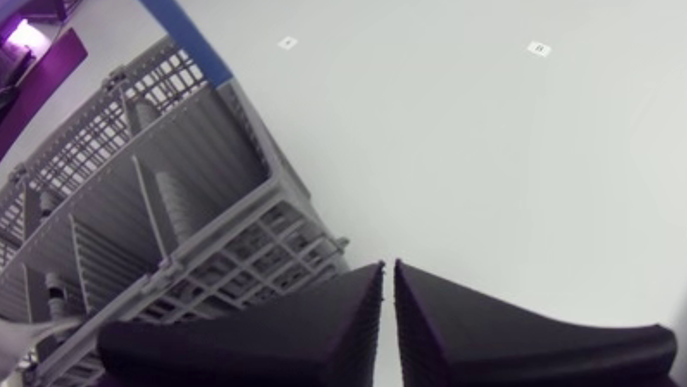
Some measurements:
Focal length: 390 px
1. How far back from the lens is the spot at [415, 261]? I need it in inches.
The spot at [415, 261] sits about 9.0 inches away.
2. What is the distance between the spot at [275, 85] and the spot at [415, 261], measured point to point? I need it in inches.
It comes to 8.0 inches.
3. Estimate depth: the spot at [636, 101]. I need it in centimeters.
23.3 centimeters or so.
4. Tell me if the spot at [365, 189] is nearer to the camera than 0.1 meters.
nope
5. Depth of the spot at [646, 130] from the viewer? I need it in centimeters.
Depth: 21.9 centimeters.
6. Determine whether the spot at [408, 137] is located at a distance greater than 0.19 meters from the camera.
yep
